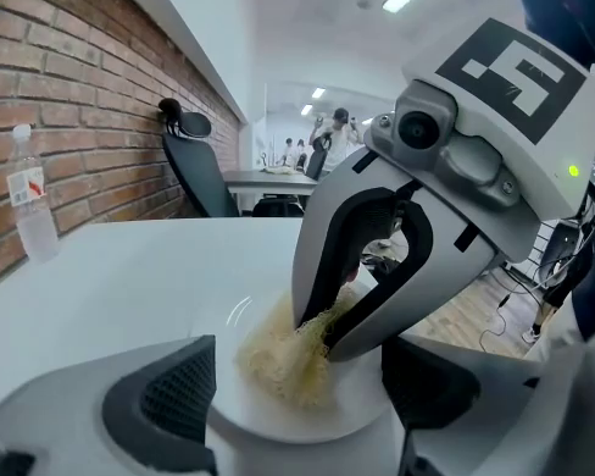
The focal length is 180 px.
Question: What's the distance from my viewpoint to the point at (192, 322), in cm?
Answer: about 14.2 cm

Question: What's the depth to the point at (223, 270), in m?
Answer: about 0.215 m

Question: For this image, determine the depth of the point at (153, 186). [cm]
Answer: about 62.7 cm

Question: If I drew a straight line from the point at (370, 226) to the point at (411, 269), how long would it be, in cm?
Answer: about 4.3 cm

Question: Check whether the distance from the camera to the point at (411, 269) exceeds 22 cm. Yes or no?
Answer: no

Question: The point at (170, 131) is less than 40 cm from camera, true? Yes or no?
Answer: no

